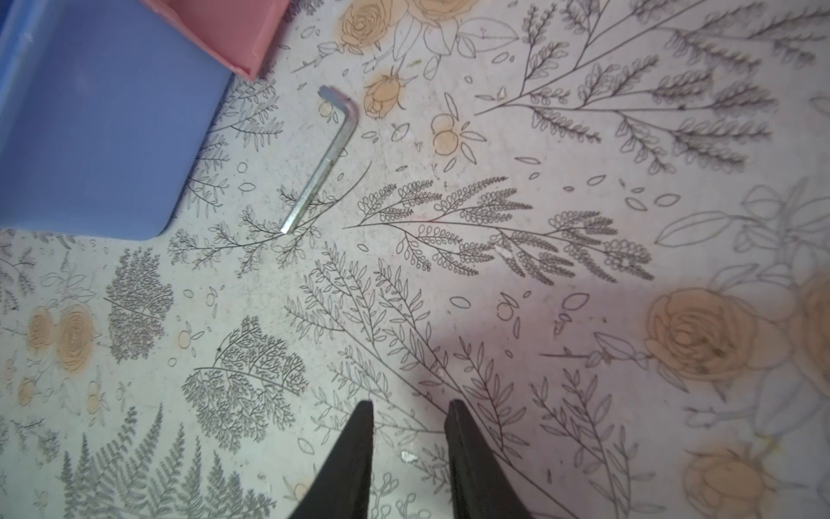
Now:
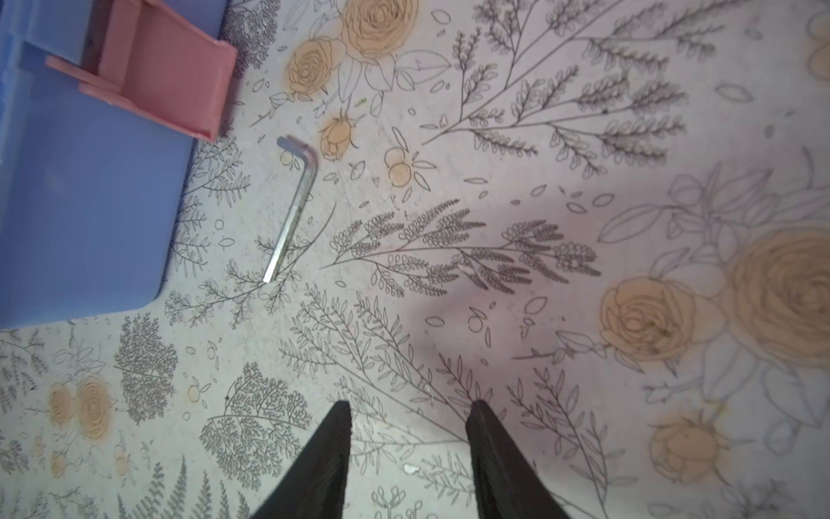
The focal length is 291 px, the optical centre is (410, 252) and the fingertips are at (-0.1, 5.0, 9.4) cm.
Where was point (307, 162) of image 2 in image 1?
[348, 116]
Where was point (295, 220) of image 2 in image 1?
[325, 174]
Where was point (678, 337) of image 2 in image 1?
[733, 359]
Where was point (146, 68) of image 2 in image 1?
out of view
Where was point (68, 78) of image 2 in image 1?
out of view
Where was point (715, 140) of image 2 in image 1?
[803, 154]
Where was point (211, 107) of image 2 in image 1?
[256, 43]
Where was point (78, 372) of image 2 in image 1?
[65, 298]
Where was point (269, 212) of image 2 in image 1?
[297, 162]
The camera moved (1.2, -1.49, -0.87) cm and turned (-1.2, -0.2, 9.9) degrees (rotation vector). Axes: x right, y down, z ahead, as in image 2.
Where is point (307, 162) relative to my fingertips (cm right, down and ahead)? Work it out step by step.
Match in image 1: (348, 116)
Lens distortion: small
Corrected for the turn = (348, 116) rotated by (1.2, 0.2, -9.9) degrees = (325, 121)
Parallax in y = 121 - 162 = -41 px
Pixels from centre = 121 - 252 = -131 px
Depth = (focal length * move down - pixels from centre * move ahead) / parallax = (291 * (-1.49) - (-131) * (-0.87)) / (-41) = (-433.59 - 113.97) / (-41) = -547.56 / (-41) = 13.4 cm
Right of the camera ~ -4.7 cm
Down from the camera ~ -3.9 cm
From the fingertips = (right, down, depth) - fingertips = (-4.7, -3.9, 13.4) - (-0.1, 5.0, 9.4) = (-4.6, -8.9, 4.0) cm
If I closed now, would that point be between the fingertips? no
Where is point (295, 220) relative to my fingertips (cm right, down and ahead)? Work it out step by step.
Match in image 1: (325, 174)
Lens distortion: small
Corrected for the turn = (325, 174) rotated by (1.2, 0.2, -9.9) degrees = (313, 183)
Parallax in y = 183 - 220 = -37 px
Pixels from centre = 183 - 252 = -69 px
Depth = (focal length * move down - pixels from centre * move ahead) / parallax = (291 * (-1.49) - (-69) * (-0.87)) / (-37) = (-433.59 - 60.03) / (-37) = -493.62 / (-37) = 13.3 cm
Right of the camera = (x - centre x) * depth / focal length = (295 - 410) * 13.3 / 291 = -5.3 cm
Down from the camera = (y - centre y) * depth / focal length = (220 - 252) * 13.3 / 291 = -1.5 cm
From the fingertips = (right, down, depth) - fingertips = (-5.3, -1.5, 13.3) - (-0.1, 5.0, 9.4) = (-5.2, -6.5, 3.9) cm
If I closed now, would that point be between the fingertips? no
